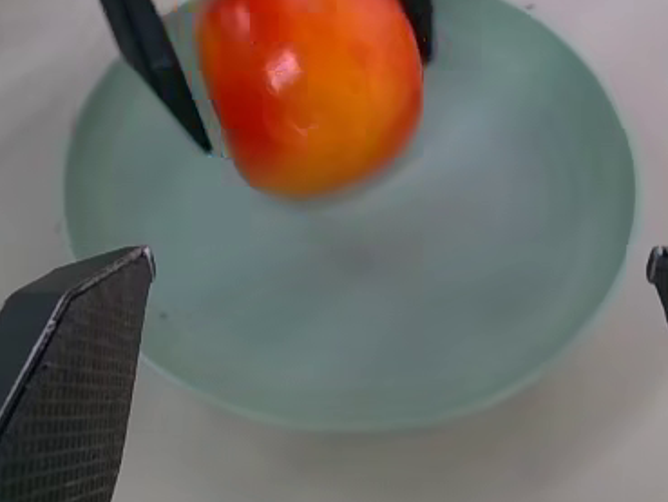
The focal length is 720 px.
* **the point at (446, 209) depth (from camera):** 10.0in
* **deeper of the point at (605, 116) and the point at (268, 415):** The point at (605, 116)
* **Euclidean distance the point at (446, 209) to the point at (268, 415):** 3.8in
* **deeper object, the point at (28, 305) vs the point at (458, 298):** The point at (458, 298)
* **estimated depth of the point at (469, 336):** 8.9in
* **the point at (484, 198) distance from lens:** 10.0in
